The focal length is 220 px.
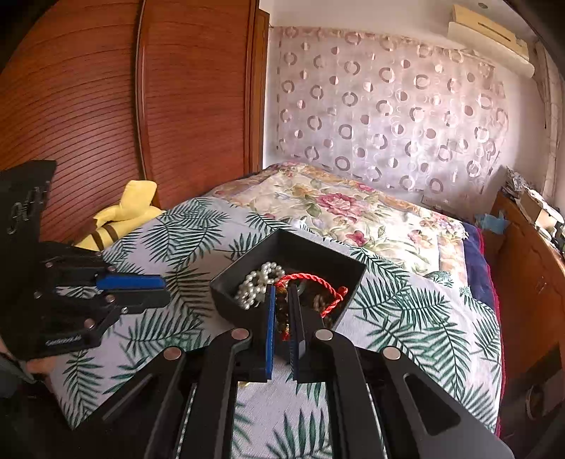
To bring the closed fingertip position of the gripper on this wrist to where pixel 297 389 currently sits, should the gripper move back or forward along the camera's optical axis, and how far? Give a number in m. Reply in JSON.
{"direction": "forward", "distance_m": 0.044}

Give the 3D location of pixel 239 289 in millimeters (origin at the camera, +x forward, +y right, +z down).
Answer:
(253, -50, 61)

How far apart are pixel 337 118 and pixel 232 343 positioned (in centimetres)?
211.2

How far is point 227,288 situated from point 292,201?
876mm

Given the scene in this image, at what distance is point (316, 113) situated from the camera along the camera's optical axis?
183.0 centimetres

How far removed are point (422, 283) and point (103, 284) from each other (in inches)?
15.48

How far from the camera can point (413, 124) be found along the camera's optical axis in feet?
4.658

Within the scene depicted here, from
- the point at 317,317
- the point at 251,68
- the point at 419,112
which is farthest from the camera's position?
the point at 419,112

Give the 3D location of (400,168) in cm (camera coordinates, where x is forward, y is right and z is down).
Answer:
(169.0, 108.5, -63.2)

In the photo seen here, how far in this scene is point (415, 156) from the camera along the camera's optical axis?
1553mm

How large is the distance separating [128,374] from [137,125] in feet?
2.873

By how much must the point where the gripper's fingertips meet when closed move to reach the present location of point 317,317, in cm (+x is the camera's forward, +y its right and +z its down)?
(-3.6, 1.5, 0.0)

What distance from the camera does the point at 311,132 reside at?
1.958m

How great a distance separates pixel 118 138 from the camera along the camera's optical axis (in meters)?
0.617

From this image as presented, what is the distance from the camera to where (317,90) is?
5.545 feet

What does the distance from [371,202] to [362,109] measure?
1051 mm

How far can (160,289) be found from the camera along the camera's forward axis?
0.144m

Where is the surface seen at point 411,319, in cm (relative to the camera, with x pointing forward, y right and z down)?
(23.4, 17.1, 10.7)

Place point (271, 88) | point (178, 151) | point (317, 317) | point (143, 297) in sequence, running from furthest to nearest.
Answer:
point (271, 88), point (178, 151), point (143, 297), point (317, 317)

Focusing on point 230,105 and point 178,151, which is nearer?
point 178,151

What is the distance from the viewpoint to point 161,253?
1.062 feet

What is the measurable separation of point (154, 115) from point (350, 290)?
0.955 m

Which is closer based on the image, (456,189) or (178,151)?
(178,151)

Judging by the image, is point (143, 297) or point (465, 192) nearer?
point (143, 297)

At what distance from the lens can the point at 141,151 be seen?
71.2 centimetres

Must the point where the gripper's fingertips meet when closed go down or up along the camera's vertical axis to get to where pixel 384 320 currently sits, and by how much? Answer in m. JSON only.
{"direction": "down", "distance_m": 0.066}

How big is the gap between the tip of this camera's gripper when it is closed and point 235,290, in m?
0.138
